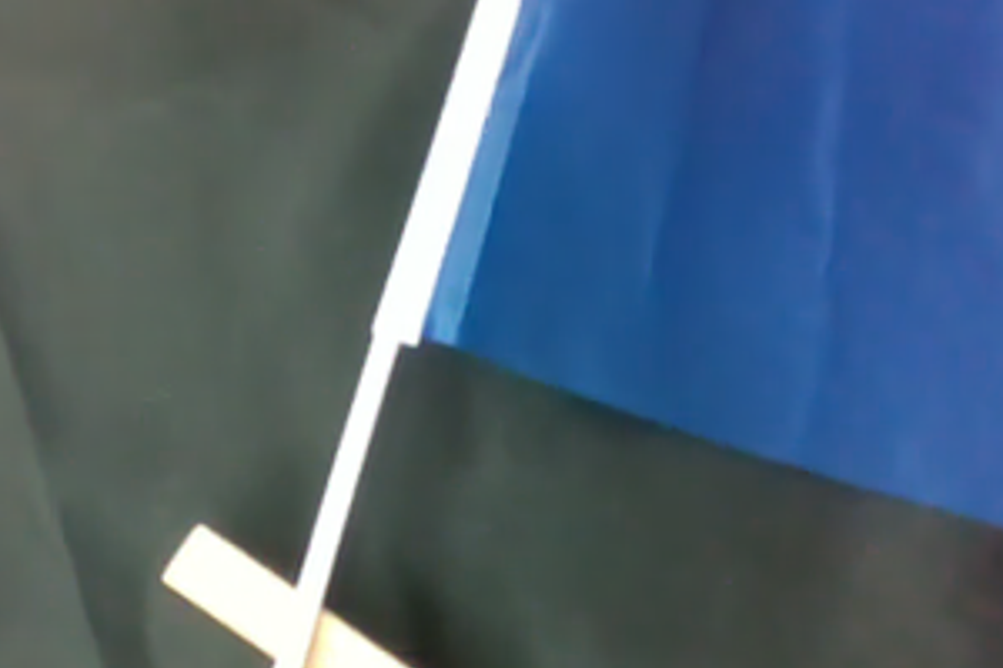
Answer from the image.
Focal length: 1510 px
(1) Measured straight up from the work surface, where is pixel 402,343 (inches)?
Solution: 0.0
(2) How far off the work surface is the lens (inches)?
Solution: 14.1
